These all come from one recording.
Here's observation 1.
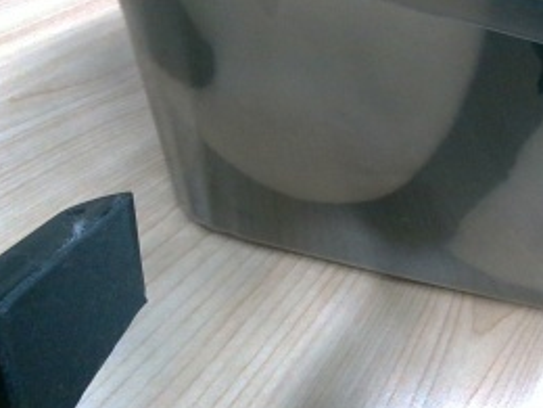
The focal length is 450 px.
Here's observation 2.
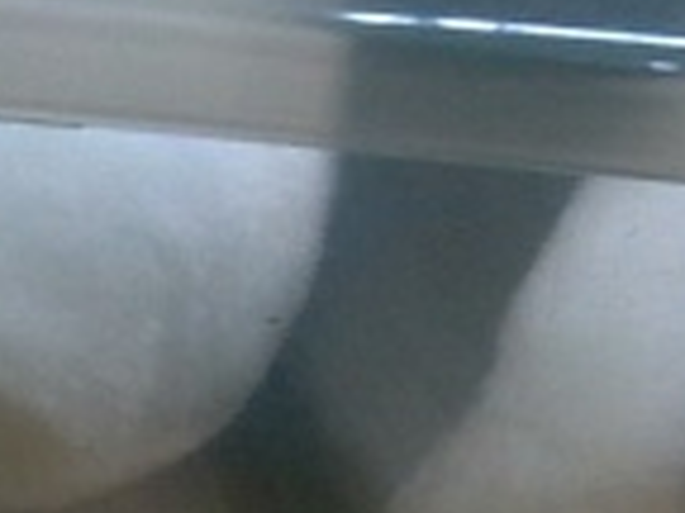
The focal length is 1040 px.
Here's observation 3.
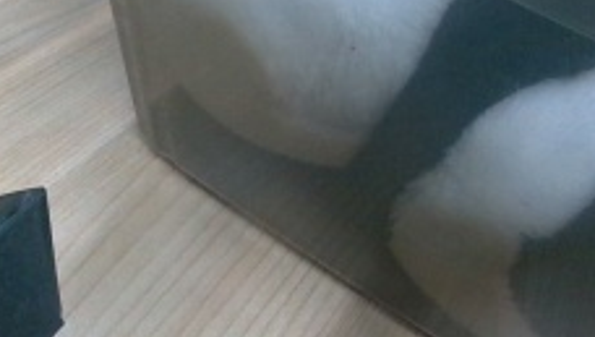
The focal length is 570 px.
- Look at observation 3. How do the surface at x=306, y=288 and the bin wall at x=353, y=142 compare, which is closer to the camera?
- the bin wall at x=353, y=142
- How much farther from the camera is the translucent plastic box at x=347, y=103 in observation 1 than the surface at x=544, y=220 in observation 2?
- 29 millimetres
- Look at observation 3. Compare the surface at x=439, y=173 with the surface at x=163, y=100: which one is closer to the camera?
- the surface at x=439, y=173
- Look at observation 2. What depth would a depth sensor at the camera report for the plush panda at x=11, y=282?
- 82 millimetres
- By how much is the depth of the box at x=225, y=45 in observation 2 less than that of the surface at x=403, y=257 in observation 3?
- 94 millimetres
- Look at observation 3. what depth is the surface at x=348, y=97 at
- 130 millimetres
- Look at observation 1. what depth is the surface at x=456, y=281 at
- 172 millimetres
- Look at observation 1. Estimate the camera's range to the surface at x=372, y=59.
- 96 millimetres
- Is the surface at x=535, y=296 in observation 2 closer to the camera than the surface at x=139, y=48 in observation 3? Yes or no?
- yes
